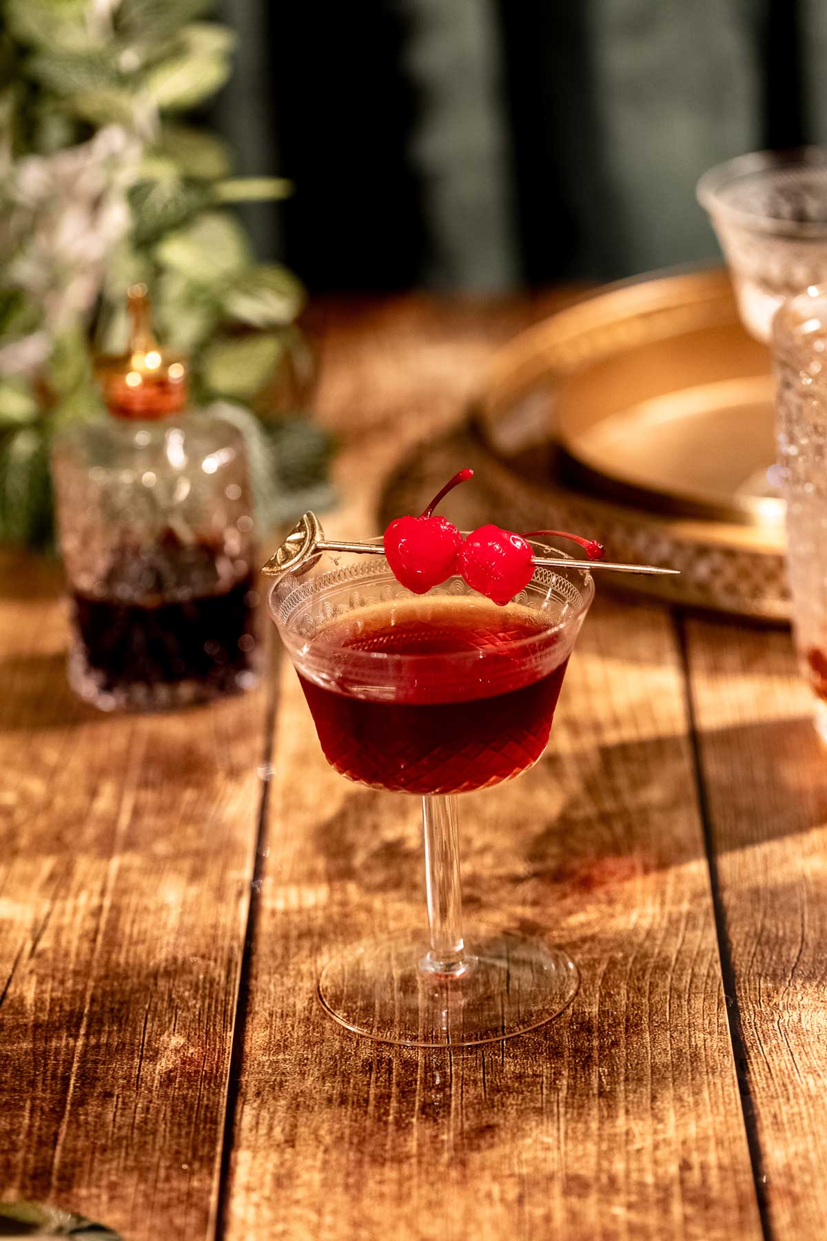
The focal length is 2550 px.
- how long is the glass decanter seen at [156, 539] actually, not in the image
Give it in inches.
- 6.1 inches
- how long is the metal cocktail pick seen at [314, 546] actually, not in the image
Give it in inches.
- 4.4 inches
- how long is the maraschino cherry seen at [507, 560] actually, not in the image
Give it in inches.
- 1.6 inches
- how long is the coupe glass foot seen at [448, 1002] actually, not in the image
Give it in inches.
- 3.0 inches
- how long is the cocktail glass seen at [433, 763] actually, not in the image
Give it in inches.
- 5.5 inches
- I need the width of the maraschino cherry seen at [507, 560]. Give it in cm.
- 2.0 centimeters
